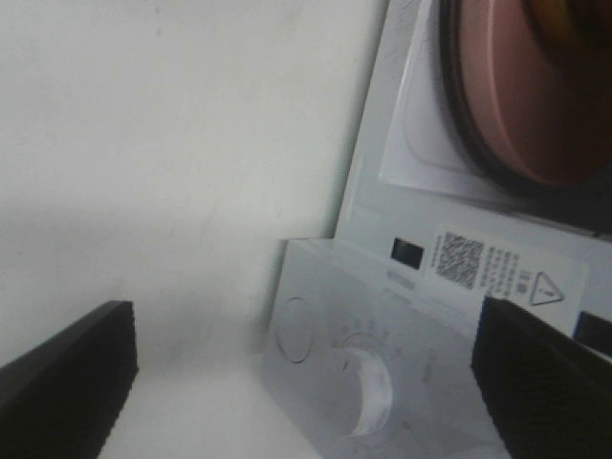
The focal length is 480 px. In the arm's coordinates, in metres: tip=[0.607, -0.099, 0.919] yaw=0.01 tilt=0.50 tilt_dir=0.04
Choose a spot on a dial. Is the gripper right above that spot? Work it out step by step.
Dial: pixel (368, 389)
Where the gripper would land: (151, 173)
Offset right in the image ≈ 0.056 m
Offset up in the image ≈ -0.071 m
Image right, in the arm's axes = (cos(yaw), sin(yaw)) = (cos(0.01), sin(0.01)) = (1.000, 0.010)
Image up, in the arm's axes = (-sin(yaw), cos(yaw)) = (-0.010, 1.000)
Move = offset right × image right + offset up × image up = 0.056 × (1.000, 0.010) + (-0.071) × (-0.010, 1.000) = (0.057, -0.070) m
Target = tip + move = (0.607, -0.099) + (0.057, -0.070) = (0.664, -0.169) m
Length of the move = √(0.057² + (-0.070)²) = 0.090 m
Lined up (within 0.02 m)? 0.090 ≥ 0.02, so no
